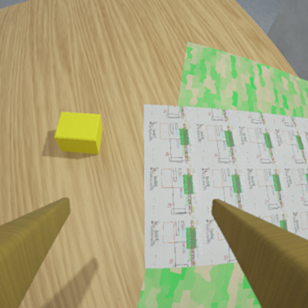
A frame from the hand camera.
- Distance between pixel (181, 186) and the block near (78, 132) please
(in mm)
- around 134 mm
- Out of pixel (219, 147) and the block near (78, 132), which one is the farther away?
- pixel (219, 147)
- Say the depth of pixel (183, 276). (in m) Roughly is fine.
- around 0.24 m
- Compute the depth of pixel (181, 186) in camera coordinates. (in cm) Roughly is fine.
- around 28 cm
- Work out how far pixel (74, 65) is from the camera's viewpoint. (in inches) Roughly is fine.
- around 14 in
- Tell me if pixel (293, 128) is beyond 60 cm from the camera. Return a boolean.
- false
